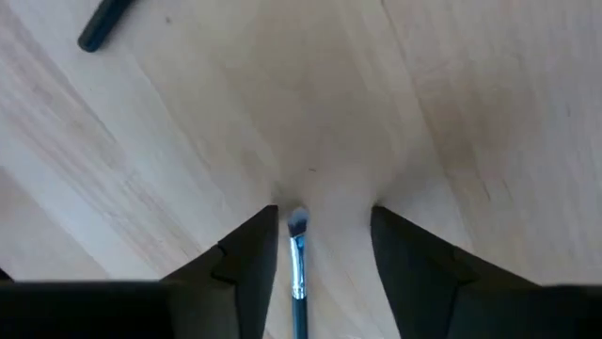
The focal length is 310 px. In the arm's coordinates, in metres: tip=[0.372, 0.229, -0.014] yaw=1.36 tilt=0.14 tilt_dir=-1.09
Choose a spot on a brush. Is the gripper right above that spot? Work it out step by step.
Brush: pixel (298, 254)
Spot straight below the gripper: (329, 218)
Error right in the image ≈ -0.011 m
Error up in the image ≈ -0.012 m
Image right, in the arm's axes = (cos(yaw), sin(yaw)) = (cos(1.36), sin(1.36)) = (0.209, 0.978)
Image up, in the arm's axes = (-sin(yaw), cos(yaw)) = (-0.978, 0.209)
Move = error right × image right + error up × image up = -0.011 × (0.209, 0.978) + (-0.012) × (-0.978, 0.209) = (0.009, -0.013) m
Target = tip + move = (0.372, 0.229) + (0.009, -0.013) = (0.381, 0.216) m
Distance to move = √(0.009² + (-0.013)²) = 0.016 m
Lined up (within 0.02 m)? 0.016 < 0.02, so yes
